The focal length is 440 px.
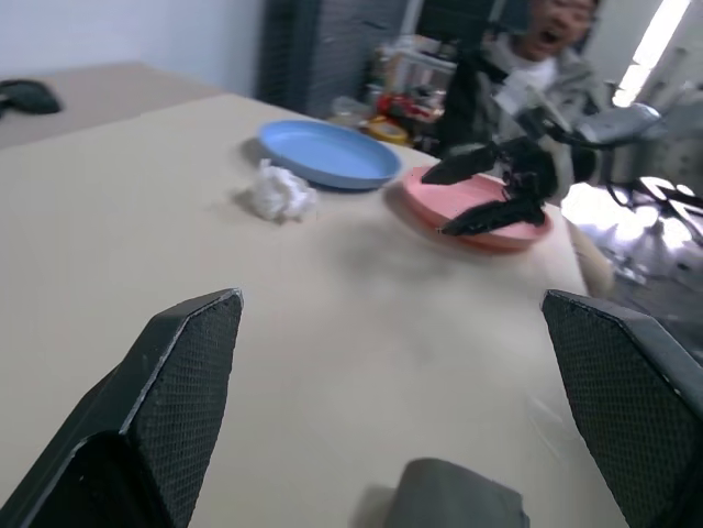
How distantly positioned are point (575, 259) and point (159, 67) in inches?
32.03

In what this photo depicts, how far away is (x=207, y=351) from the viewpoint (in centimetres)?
8.1

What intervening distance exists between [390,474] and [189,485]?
6.88 inches

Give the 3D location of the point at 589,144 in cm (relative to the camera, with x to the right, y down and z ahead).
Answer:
(19.7, -10.0, 35.4)

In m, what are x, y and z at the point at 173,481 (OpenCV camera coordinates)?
(-0.027, 0.033, 0.065)

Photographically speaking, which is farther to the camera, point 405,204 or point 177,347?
point 405,204

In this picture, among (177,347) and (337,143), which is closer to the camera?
(177,347)

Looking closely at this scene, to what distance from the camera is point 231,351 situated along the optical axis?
94mm

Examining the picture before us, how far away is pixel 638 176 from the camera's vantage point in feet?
1.18

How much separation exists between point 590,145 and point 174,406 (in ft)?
1.25

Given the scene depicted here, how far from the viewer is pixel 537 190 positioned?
0.37m

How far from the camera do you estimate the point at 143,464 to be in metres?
0.06

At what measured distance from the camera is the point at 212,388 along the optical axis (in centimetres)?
8.3

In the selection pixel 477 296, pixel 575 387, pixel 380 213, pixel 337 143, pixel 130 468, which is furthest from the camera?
pixel 337 143

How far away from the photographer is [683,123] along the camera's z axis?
1.136ft

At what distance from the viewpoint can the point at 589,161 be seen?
0.37 meters

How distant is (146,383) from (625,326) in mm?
78
